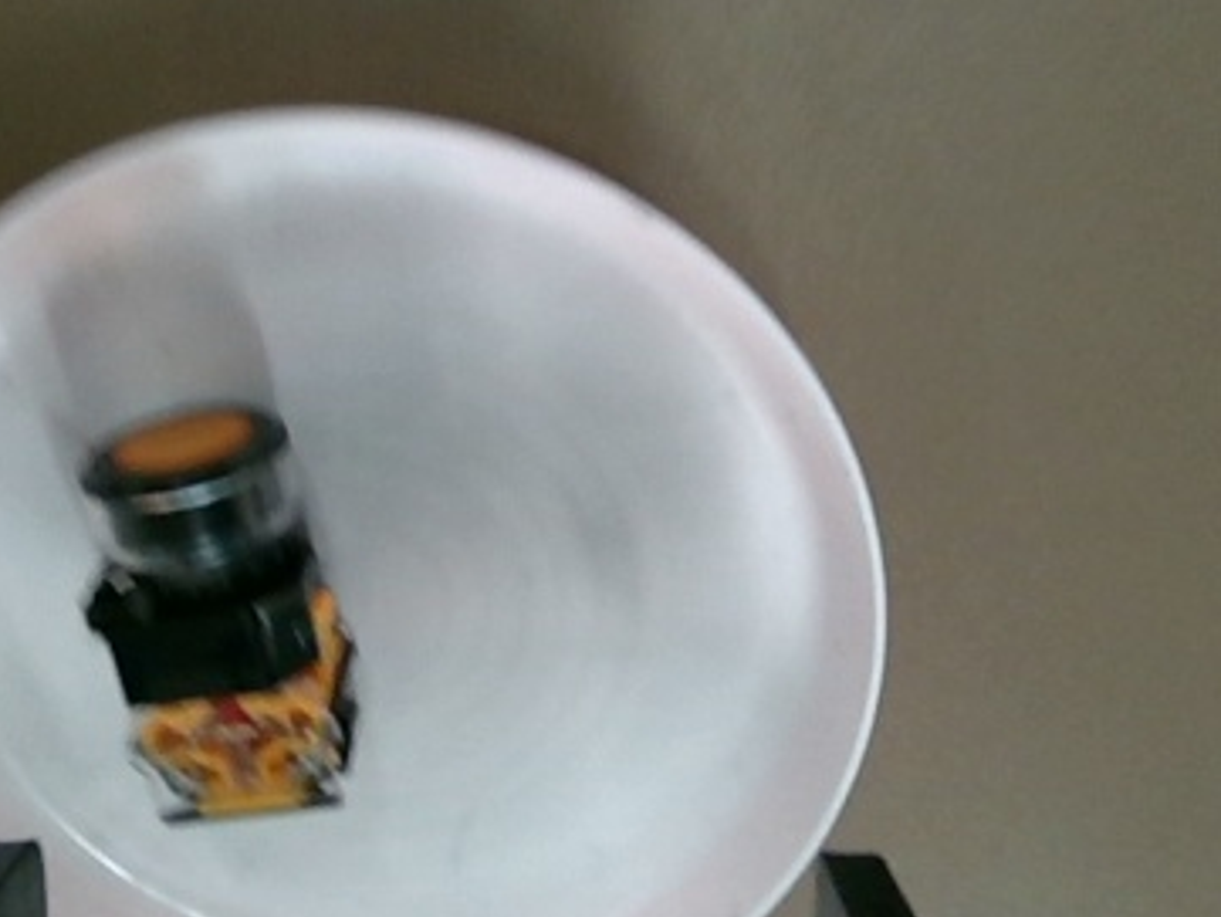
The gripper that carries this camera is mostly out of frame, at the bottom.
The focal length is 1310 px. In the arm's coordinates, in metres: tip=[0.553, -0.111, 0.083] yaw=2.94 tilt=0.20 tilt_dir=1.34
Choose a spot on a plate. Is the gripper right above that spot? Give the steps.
Plate: at (590, 576)
Where the gripper would land: (468, 598)
Error right in the image ~ 0.023 m
Error up in the image ~ 0.005 m
Image right, in the arm's axes = (cos(yaw), sin(yaw)) = (cos(2.94), sin(2.94)) = (-0.980, 0.200)
Image up, in the arm's axes = (-sin(yaw), cos(yaw)) = (-0.200, -0.980)
Move = error right * image right + error up * image up = 0.023 * (-0.980, 0.200) + 0.005 * (-0.200, -0.980) = (-0.024, 0.000) m
Goal = tip + move = (0.553, -0.111) + (-0.024, 0.000) = (0.529, -0.111) m
Distance to move = sqrt((-0.024)**2 + 0.000**2) = 0.024 m
Lined up (within 0.02 m)? 0.024 >= 0.02, so no
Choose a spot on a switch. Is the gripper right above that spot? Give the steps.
Switch: at (214, 604)
Where the gripper would land: (468, 598)
Error right in the image ~ -0.039 m
Error up in the image ~ 0.015 m
Image right, in the arm's axes = (cos(yaw), sin(yaw)) = (cos(2.94), sin(2.94)) = (-0.980, 0.200)
Image up, in the arm's axes = (-sin(yaw), cos(yaw)) = (-0.200, -0.980)
Move = error right * image right + error up * image up = -0.039 * (-0.980, 0.200) + 0.015 * (-0.200, -0.980) = (0.035, -0.022) m
Goal = tip + move = (0.553, -0.111) + (0.035, -0.022) = (0.588, -0.133) m
Distance to move = sqrt(0.035**2 + (-0.022)**2) = 0.041 m
Lined up (within 0.02 m)? 0.041 >= 0.02, so no
